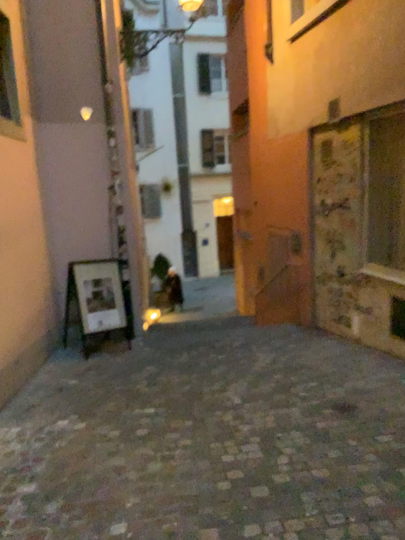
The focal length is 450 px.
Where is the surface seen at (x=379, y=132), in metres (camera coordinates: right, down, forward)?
(1.80, -1.32, 4.53)

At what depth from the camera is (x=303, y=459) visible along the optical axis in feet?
8.55

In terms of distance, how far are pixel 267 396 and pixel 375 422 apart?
900 mm

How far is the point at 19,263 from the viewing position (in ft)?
14.8

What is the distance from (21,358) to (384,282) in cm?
365

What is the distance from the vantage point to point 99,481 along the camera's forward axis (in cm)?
254

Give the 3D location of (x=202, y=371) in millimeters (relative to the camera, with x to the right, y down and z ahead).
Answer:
(9, 1064, 4465)

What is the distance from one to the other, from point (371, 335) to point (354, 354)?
30 centimetres

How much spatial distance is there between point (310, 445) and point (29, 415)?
2135mm

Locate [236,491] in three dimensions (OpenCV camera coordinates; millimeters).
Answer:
(182, 1197, 2367)

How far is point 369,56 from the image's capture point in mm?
4227

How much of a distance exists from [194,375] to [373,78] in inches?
129

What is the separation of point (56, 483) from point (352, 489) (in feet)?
5.26

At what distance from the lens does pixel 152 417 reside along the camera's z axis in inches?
133

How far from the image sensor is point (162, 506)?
2.29m

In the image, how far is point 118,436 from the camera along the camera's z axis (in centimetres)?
307

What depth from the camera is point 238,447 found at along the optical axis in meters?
2.83

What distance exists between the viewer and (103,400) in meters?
3.76
